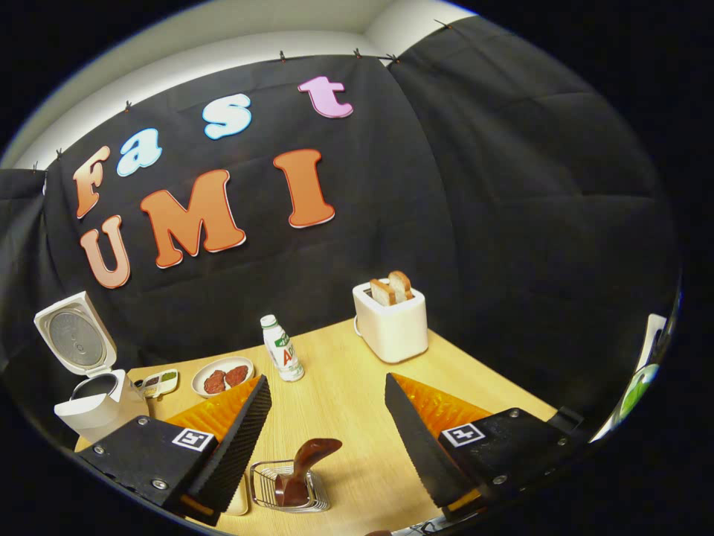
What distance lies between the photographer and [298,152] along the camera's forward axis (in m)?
0.705

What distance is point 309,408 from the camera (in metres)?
0.392

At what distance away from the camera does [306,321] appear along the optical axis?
825 millimetres

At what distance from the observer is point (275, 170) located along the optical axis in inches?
27.39

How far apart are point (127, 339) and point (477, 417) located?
1212 millimetres

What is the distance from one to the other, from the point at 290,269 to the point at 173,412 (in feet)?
2.086

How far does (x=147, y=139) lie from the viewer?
0.509 meters

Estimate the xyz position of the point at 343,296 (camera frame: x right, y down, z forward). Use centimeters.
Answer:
(-4.8, 11.6, 84.5)

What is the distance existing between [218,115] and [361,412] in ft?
3.585

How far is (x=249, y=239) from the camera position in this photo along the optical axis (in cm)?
71.7

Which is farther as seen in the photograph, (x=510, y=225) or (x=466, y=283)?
(x=466, y=283)

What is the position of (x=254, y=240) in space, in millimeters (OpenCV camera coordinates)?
(-331, -103, 723)

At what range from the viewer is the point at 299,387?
466 mm

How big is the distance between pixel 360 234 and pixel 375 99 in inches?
25.64

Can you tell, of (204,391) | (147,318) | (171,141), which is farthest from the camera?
(147,318)

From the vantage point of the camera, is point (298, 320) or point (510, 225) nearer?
point (510, 225)

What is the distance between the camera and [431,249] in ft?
2.944
